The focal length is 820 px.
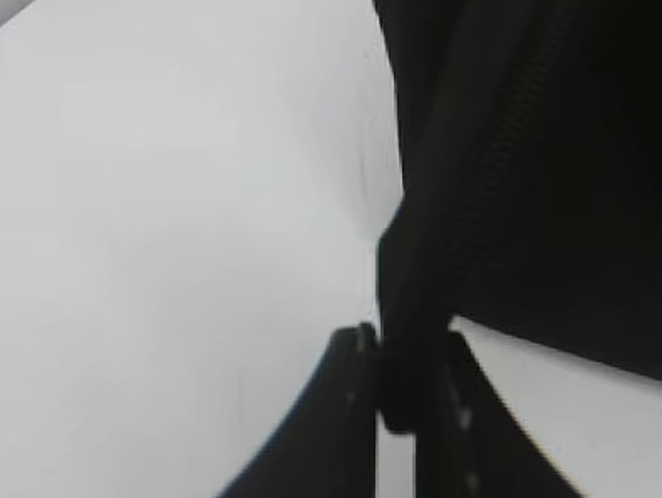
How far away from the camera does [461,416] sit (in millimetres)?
93

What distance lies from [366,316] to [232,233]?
7.3cm

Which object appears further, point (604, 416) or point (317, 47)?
point (317, 47)

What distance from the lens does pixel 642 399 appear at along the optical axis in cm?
27.2

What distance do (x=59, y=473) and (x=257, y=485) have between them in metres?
0.280

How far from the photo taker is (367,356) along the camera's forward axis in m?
0.108

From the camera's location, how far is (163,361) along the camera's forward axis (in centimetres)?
34.0

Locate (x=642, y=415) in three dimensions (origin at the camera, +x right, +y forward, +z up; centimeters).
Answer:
(10.2, 27.1, -5.4)

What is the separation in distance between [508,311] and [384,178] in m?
0.086

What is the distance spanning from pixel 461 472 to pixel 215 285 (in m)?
0.268

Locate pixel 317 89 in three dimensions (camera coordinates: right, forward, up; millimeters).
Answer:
(-6, 363, 71)

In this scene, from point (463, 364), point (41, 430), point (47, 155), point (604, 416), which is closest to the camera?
point (463, 364)

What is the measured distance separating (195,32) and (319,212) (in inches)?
4.93

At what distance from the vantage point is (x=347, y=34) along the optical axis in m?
0.368

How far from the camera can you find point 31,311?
0.372 metres

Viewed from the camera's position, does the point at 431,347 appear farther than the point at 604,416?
No

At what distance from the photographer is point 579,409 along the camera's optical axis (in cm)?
27.8

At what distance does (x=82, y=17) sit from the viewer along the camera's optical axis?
1.414 ft

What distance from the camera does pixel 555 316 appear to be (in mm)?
265

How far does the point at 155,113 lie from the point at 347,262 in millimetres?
129

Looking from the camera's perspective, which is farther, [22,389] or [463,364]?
[22,389]

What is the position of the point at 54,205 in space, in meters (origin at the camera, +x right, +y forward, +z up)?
(-0.127, 0.390, 0.021)

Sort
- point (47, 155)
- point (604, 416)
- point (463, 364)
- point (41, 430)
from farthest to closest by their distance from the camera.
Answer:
point (47, 155) → point (41, 430) → point (604, 416) → point (463, 364)
